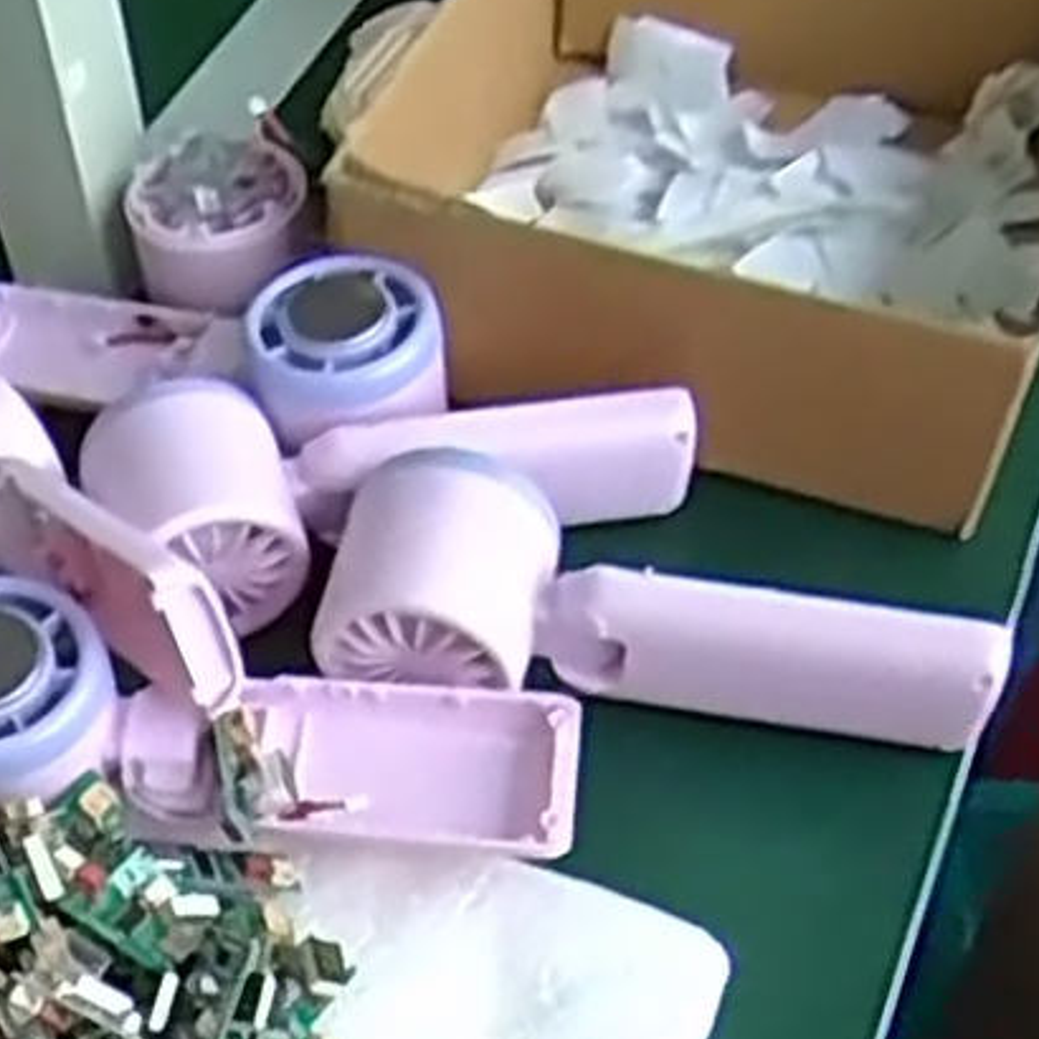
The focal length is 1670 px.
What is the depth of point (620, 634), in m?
0.409
